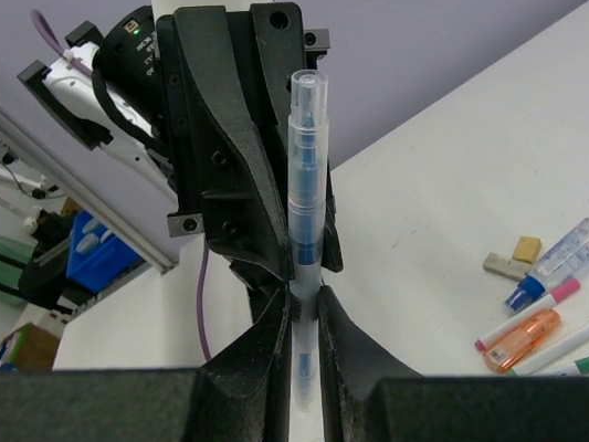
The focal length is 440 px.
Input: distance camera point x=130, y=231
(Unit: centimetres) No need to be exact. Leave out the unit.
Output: 84
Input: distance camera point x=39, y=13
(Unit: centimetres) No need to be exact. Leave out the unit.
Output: 63
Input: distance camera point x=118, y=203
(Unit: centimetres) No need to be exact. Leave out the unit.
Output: 82
